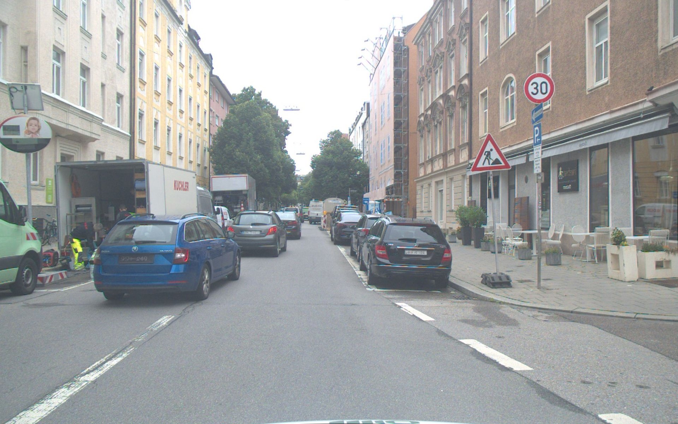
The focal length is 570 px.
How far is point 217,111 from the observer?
68.3m

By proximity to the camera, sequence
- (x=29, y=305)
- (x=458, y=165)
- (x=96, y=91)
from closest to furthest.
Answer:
(x=29, y=305) < (x=96, y=91) < (x=458, y=165)

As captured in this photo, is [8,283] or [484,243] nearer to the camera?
[8,283]

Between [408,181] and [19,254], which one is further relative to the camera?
[408,181]

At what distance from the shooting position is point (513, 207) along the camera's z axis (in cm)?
2440

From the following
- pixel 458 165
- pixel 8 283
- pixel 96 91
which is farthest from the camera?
pixel 458 165

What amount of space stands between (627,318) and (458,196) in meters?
23.4

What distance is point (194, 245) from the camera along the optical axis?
375 inches

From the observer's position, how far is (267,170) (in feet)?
187

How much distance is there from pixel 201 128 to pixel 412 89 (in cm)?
2249

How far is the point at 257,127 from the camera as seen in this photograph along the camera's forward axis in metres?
57.8

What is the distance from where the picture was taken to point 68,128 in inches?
987

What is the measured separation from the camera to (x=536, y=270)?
13925 mm

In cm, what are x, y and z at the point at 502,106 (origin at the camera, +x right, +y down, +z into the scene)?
(677, -417, 2448)

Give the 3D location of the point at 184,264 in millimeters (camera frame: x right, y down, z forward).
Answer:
(-2515, 832, 8961)

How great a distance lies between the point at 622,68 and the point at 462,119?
1610cm

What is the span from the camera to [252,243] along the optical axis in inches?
714

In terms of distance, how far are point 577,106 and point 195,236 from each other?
12.7 meters

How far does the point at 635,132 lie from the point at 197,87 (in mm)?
47701

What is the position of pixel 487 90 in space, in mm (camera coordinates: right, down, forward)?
(6643, -5254, 26571)

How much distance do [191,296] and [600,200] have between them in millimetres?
12378

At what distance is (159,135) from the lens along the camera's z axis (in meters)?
42.1

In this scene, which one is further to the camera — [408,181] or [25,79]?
[408,181]
